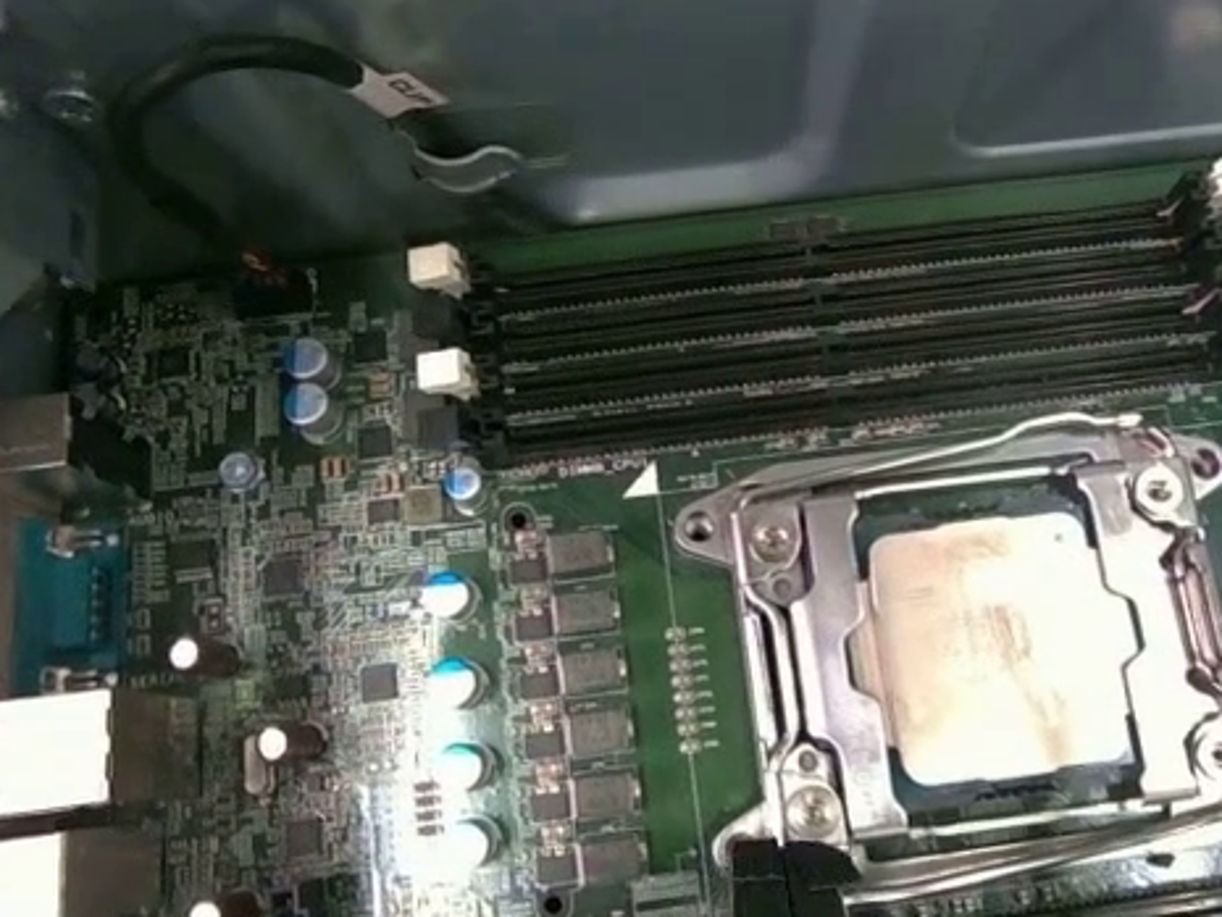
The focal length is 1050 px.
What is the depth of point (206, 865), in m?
0.173
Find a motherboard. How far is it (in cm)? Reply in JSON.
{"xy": [329, 374], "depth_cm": 19.1}
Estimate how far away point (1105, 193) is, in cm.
20.5
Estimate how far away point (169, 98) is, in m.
0.149
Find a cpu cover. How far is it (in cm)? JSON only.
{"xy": [805, 679], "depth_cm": 17.7}
